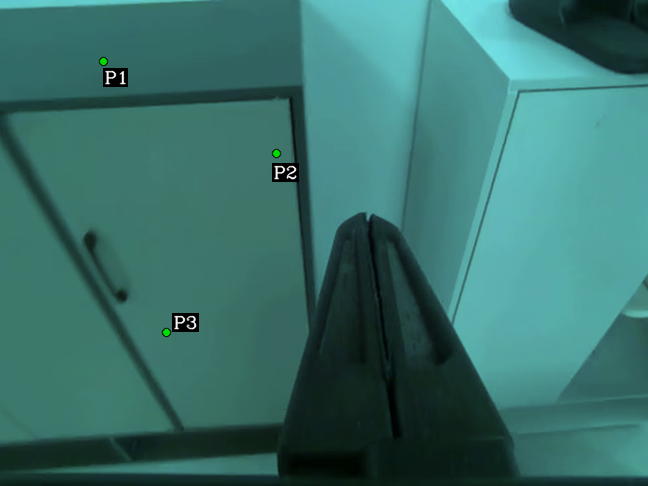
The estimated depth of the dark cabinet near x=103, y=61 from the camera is 0.43 m.
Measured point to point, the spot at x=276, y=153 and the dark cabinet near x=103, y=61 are 0.19 m apart.
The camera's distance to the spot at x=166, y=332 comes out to 0.59 m.
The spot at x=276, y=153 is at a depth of 0.42 m.
